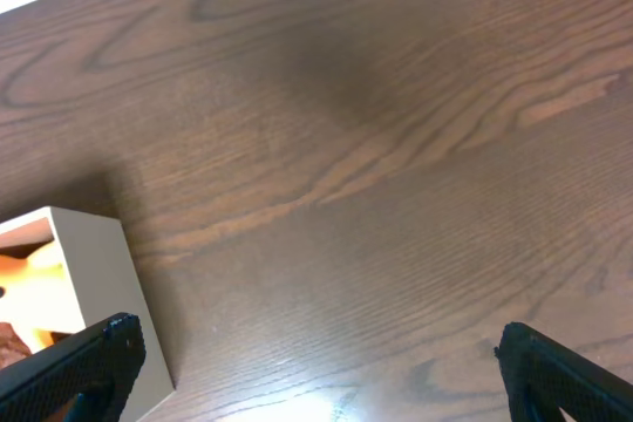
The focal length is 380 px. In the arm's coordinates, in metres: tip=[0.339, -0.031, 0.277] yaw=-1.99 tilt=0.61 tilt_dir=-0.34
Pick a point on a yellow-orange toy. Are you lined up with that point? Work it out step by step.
Yellow-orange toy: pixel (5, 288)
Going straight down, the gripper lands at: (335, 297)
Offset right in the image ≈ -0.275 m
Offset up in the image ≈ 0.008 m
Image right, in the arm's axes = (cos(yaw), sin(yaw)) = (cos(-1.99), sin(-1.99)) = (-0.407, -0.913)
Image up, in the arm's axes = (-sin(yaw), cos(yaw)) = (0.913, -0.407)
Move = offset right × image right + offset up × image up = -0.275 × (-0.407, -0.913) + 0.008 × (0.913, -0.407) = (0.119, 0.248) m
New position = tip + move = (0.339, -0.031) + (0.119, 0.248) = (0.458, 0.217) m
Distance to move = √(0.119² + 0.248²) = 0.275 m
Lined up (within 0.02 m)? 0.275 ≥ 0.02, so no
